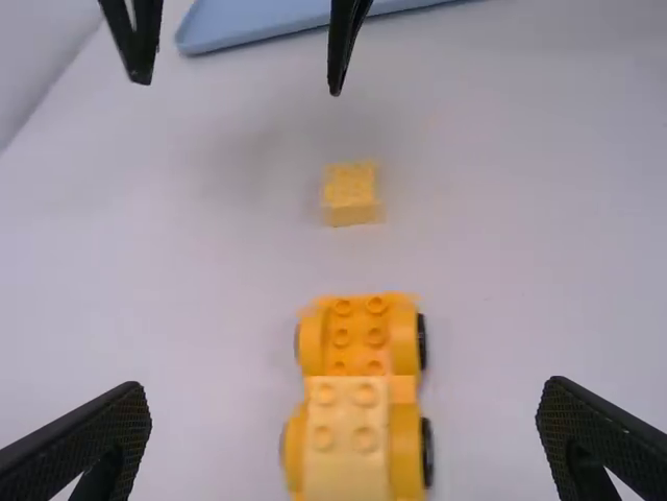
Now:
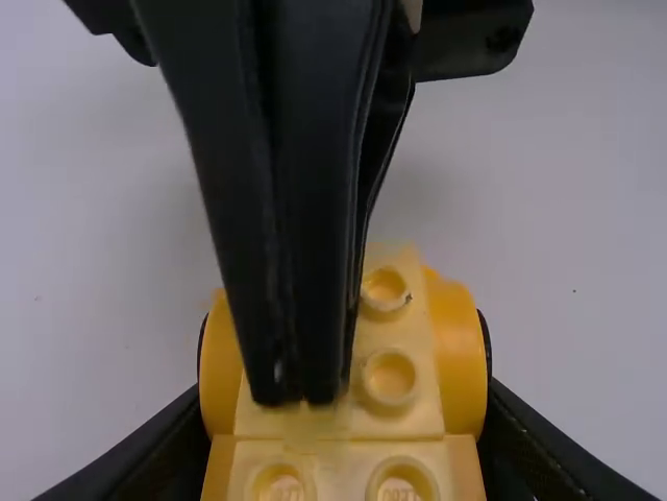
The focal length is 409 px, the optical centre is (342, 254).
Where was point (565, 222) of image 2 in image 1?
[506, 252]
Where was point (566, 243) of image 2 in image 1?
[503, 267]
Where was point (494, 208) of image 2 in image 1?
[463, 244]
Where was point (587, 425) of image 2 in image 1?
[488, 372]
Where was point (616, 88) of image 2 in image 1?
[576, 134]
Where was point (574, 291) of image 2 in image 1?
[500, 298]
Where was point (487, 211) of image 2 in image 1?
[457, 247]
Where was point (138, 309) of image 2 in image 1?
[265, 315]
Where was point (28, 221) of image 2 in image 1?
[204, 267]
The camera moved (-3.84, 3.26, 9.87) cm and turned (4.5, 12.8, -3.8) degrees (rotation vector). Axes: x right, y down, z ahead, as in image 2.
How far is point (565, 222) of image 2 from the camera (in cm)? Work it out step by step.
Match in image 1: (506, 252)
Lens distortion: small
Without the rotation = (506, 252) rotated by (-4.5, -12.8, 3.8) degrees = (406, 291)
Shift in x = 406 - 565 = -159 px
Pixels from centre = 406 - 342 = 64 px
Depth = (focal length · move right - pixels from centre · move ahead) / shift = (409 · (-3.84) - 64 · 9.87) / (-159) = (-1570.56 - 631.68) / (-159) = -2202.24 / (-159) = 13.9 cm
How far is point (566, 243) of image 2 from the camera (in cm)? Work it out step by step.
Match in image 1: (503, 267)
Lens distortion: small
Without the rotation = (503, 267) rotated by (-4.5, -12.8, 3.8) degrees = (403, 305)
Shift in x = 403 - 566 = -163 px
Pixels from centre = 403 - 342 = 61 px
Depth = (focal length · move right - pixels from centre · move ahead) / shift = (409 · (-3.84) - 61 · 9.87) / (-163) = (-1570.56 - 602.07) / (-163) = -2172.63 / (-163) = 13.3 cm
